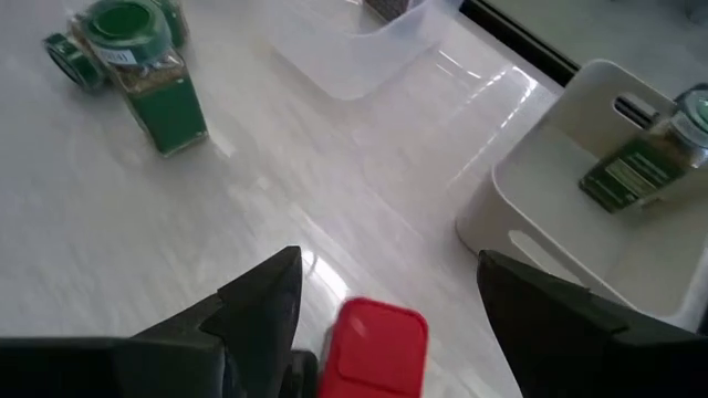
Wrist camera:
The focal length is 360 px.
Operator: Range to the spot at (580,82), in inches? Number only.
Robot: 12
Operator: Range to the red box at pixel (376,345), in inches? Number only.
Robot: 7
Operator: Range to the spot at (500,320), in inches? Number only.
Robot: 4
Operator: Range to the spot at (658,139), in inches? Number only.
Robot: 10
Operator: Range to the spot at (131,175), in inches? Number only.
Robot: 11
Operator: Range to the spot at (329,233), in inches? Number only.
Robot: 11
